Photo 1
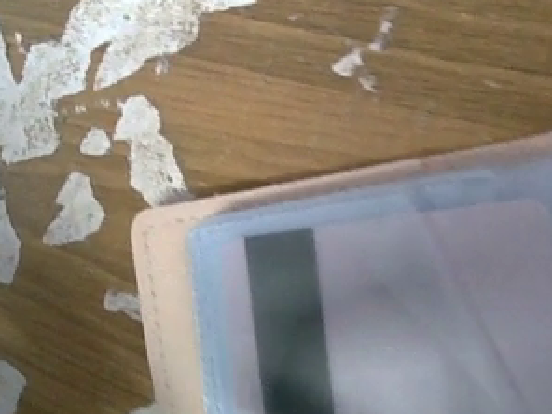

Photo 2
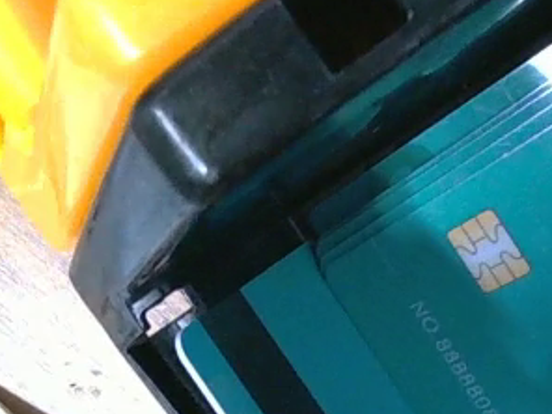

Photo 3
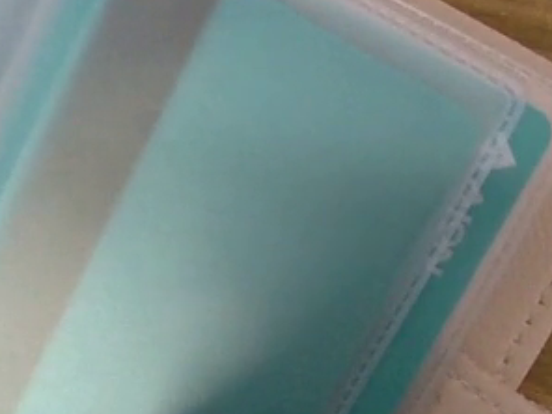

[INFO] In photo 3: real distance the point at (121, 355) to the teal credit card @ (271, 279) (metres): 0.023
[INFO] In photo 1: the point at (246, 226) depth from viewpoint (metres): 0.128
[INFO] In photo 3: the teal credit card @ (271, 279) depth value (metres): 0.093
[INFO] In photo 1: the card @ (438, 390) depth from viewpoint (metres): 0.110
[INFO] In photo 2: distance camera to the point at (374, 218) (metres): 0.096
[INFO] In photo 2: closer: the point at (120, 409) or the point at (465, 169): point at (465, 169)
